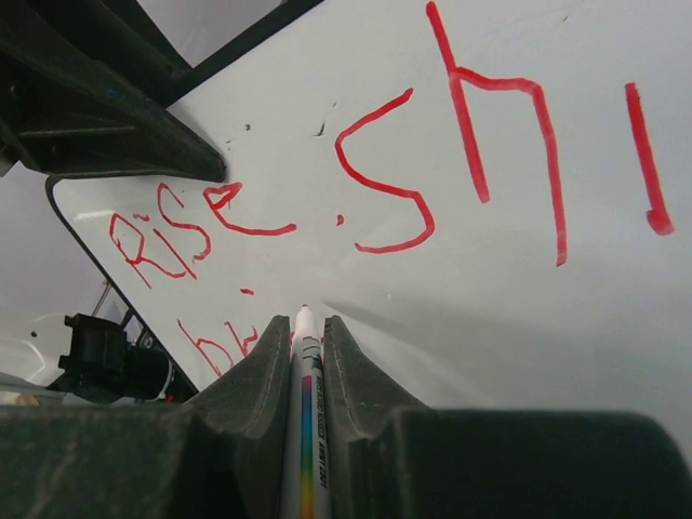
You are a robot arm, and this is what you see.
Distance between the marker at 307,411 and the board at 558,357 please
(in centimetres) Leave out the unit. 10.4
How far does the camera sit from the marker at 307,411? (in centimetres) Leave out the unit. 10.0
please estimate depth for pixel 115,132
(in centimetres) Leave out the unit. 17.6
